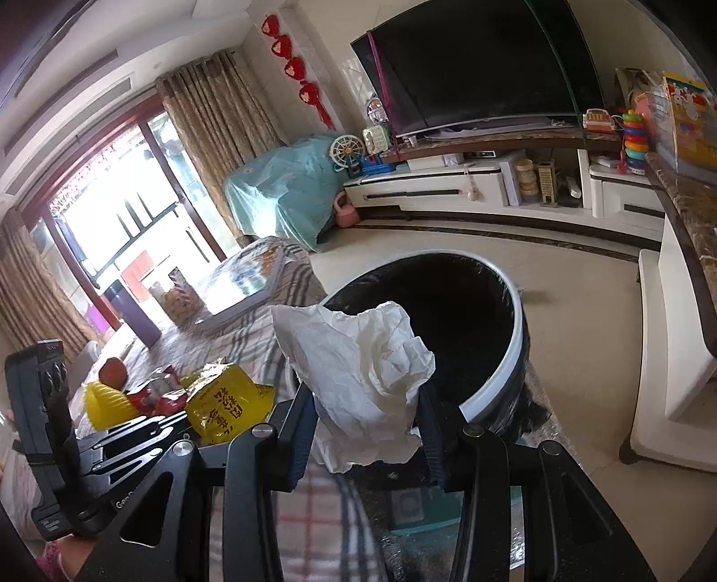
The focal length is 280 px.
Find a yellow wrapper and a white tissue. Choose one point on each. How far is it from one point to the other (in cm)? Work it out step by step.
Yellow wrapper: at (225, 403), depth ≈ 14.8 cm
White tissue: at (364, 364), depth ≈ 10.5 cm
Difference in the image plane ≈ 9.3 cm
Depth difference = 14.8 - 10.5 = 4.3 cm
Total distance = √(difference in the image plane² + depth difference²) = √(9.3² + 4.3²) = 10.2 cm
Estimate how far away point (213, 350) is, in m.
0.35
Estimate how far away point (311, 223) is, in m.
1.82
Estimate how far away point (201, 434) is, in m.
0.14
